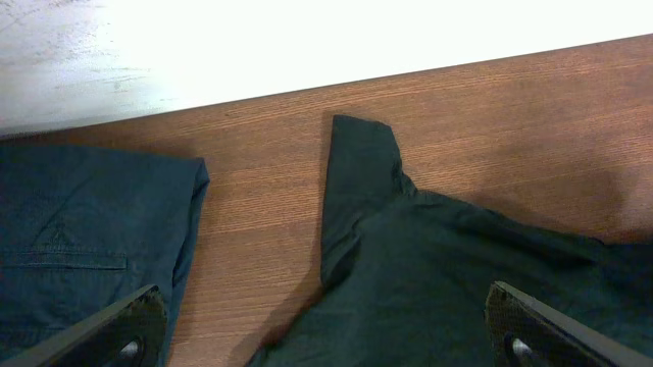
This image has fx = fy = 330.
how far is the blue-grey cloth located at (100, 205) off the gripper centerline, left or right?
Answer: Left 22.0 cm
Can you confirm the jaws are lined up with the black sleeve located at (365, 178) to within 5 cm? (yes/no)
Answer: No
What's the along-axis gap between the gripper tips and the black sleeve located at (365, 178)?
Answer: 25.3 cm
Give the along-axis distance from the fingertip plane to the blue-grey cloth located at (100, 205).
Answer: 20.5 cm
